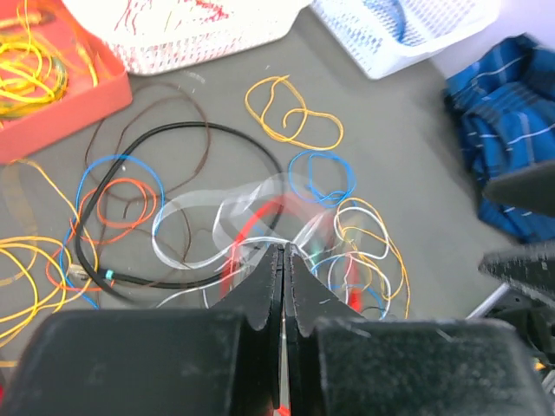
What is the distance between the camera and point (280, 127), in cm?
Around 50.7 cm.

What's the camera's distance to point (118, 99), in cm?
Around 43.3 cm.

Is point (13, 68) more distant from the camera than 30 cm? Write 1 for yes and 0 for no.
1

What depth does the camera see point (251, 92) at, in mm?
Close to 519 mm.

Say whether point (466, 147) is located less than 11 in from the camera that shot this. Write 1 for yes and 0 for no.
0

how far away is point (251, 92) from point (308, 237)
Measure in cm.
I'd say 24.1 cm.

